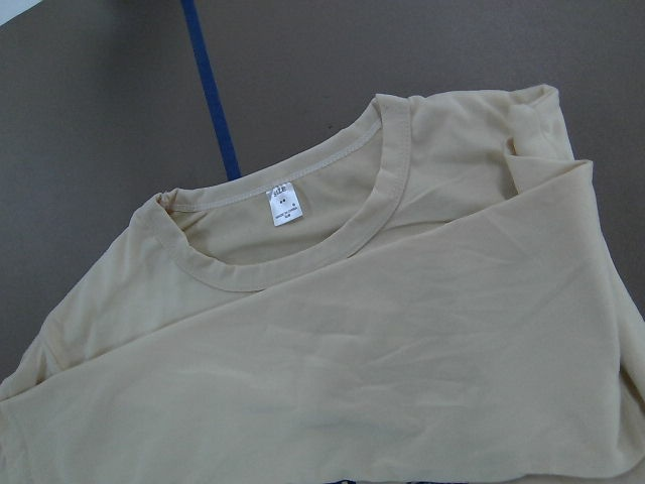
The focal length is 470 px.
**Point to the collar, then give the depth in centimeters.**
<301, 268>, 30 centimeters

